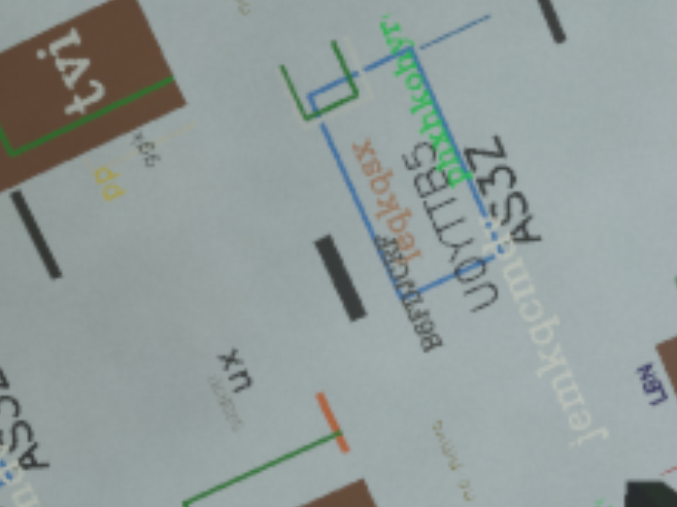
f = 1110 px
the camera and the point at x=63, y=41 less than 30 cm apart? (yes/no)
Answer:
yes
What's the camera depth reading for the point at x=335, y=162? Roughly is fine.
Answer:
The camera is 15 cm from the point at x=335, y=162.
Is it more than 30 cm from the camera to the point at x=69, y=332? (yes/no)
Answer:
no
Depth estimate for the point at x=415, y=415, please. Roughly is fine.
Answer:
Roughly 16 cm.
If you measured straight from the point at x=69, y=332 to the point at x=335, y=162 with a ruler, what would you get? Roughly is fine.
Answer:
Just about 4 cm.
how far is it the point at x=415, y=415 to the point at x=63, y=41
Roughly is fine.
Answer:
The distance is about 7 cm.
